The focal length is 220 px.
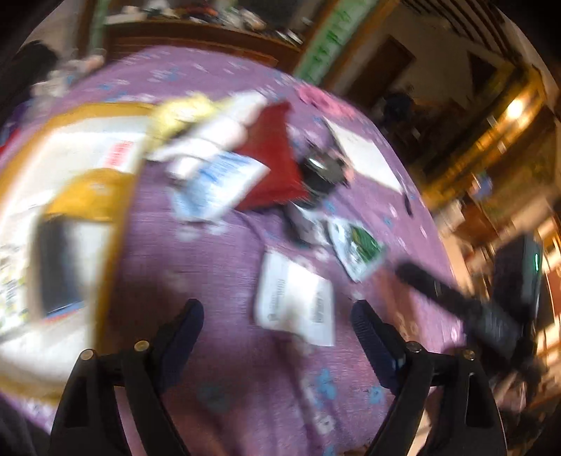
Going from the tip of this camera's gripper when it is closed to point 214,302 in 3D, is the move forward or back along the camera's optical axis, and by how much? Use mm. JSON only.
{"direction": "forward", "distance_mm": 29}

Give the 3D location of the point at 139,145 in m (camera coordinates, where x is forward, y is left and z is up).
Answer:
(0.191, 0.158, 0.110)

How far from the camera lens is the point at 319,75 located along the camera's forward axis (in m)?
1.08

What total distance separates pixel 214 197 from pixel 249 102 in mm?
146

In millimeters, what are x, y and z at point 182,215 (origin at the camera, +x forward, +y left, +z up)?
(185, 88, 25)

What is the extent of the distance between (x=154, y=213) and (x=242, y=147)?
4.47 inches

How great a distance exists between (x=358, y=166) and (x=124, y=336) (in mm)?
439

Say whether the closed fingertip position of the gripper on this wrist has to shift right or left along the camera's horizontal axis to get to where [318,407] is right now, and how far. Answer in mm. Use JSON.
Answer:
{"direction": "right", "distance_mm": 34}

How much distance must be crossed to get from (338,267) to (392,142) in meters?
3.25

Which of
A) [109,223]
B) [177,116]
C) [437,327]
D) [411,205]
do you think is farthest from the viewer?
[411,205]

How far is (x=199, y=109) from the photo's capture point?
0.631 feet

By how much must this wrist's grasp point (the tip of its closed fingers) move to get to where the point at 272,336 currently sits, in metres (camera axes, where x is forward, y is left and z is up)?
(0.031, 0.003, -0.041)

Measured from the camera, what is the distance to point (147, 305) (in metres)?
0.13

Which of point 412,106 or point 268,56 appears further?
point 412,106

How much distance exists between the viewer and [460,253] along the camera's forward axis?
2363 mm

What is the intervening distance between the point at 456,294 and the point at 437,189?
2.27 meters

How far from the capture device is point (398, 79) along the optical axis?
295.5 centimetres

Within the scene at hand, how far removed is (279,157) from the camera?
202 millimetres

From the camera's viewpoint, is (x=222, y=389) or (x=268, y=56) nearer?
(x=222, y=389)

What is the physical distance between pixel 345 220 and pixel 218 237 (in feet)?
0.51

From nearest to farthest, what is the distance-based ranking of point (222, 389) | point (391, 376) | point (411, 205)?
point (391, 376), point (222, 389), point (411, 205)

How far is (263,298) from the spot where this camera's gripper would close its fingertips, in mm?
44

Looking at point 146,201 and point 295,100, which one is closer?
point 146,201

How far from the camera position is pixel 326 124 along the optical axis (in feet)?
1.45

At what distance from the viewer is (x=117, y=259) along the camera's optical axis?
138 millimetres

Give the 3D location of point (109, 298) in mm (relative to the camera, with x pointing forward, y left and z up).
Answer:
(121, 126, -42)

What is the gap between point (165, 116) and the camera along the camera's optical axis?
0.16 m
